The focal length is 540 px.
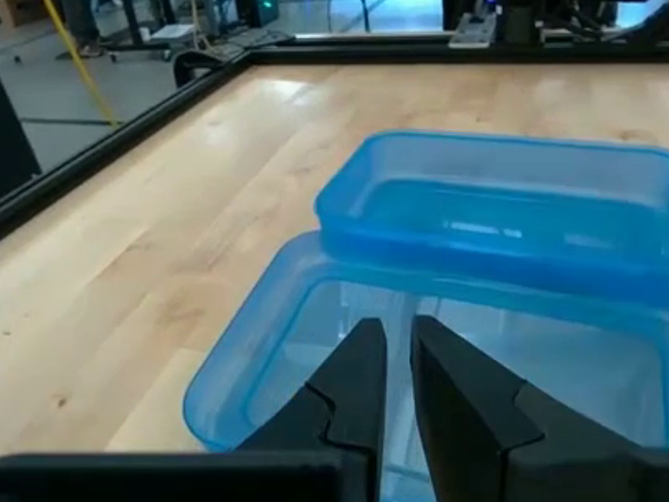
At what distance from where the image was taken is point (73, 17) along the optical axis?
3680 mm

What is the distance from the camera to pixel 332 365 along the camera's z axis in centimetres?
8.2

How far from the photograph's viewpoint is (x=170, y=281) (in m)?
0.356

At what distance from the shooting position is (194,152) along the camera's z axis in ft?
1.737

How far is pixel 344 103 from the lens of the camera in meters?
0.604

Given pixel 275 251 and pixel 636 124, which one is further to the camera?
pixel 636 124

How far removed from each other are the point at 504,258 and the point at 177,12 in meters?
4.077

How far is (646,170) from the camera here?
0.350 metres

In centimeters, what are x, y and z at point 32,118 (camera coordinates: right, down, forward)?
(-174.7, -76.9, 308.0)

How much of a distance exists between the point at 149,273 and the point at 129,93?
325.3 cm

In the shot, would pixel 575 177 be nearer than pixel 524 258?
No

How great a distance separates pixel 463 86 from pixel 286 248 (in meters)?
0.375

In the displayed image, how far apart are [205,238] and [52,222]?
14.5 cm

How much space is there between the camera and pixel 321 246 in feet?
1.114

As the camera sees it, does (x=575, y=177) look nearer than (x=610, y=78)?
Yes

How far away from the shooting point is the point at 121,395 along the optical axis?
278mm

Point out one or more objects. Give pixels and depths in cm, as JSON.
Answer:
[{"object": "box", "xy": [519, 251], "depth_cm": 28.4}]

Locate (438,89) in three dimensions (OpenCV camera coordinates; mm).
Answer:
(120, -185, 609)
